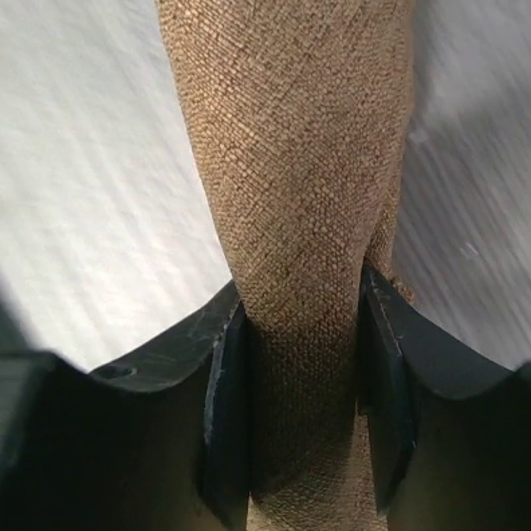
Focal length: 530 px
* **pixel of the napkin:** (287,124)
